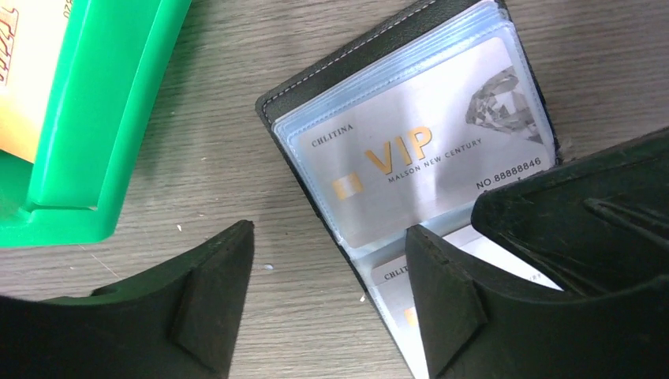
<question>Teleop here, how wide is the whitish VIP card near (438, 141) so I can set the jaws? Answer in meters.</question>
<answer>0.055 m</answer>
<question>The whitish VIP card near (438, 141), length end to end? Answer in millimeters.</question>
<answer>89 mm</answer>
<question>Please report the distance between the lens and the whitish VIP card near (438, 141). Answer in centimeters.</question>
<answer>13.5 cm</answer>
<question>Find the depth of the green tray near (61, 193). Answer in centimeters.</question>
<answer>11.7 cm</answer>
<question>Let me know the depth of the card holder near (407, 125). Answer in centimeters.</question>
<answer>13.4 cm</answer>
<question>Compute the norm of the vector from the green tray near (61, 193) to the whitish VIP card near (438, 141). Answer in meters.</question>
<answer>0.138 m</answer>
